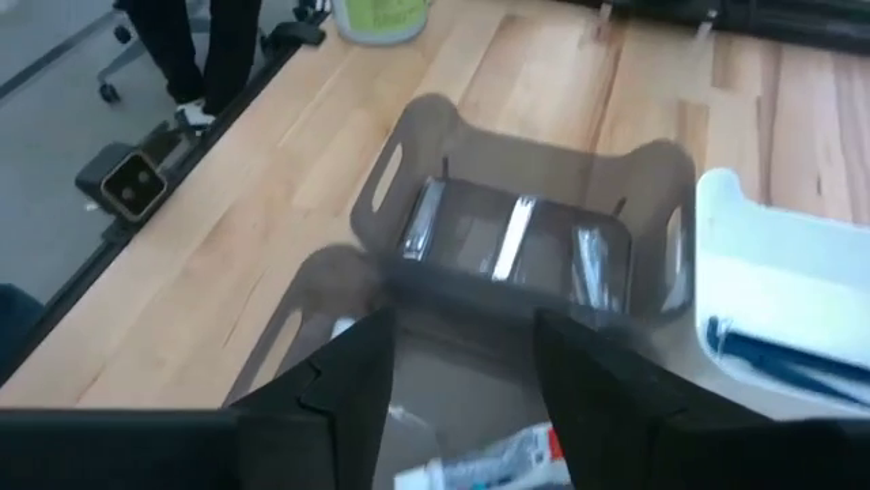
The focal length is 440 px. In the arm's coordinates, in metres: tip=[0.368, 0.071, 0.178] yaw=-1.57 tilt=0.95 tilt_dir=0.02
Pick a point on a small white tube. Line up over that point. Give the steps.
Small white tube: pixel (485, 460)
Where the gripper would land: (455, 453)
Offset right in the picture ≈ 0.017 m
Offset up in the picture ≈ -0.007 m
Picture right, in the arm's axes = (cos(yaw), sin(yaw)) = (cos(-1.57), sin(-1.57)) = (0.001, -1.000)
Picture up, in the arm's axes = (-sin(yaw), cos(yaw)) = (1.000, 0.001)
Move = offset right × picture right + offset up × picture up = 0.017 × (0.001, -1.000) + (-0.007) × (1.000, 0.001) = (-0.007, -0.017) m
Target = tip + move = (0.368, 0.071) + (-0.007, -0.017) = (0.361, 0.054) m
Distance to move = √((-0.007)² + (-0.017)²) = 0.018 m
Lined up already (within 0.02 m)? 0.018 < 0.02, so yes
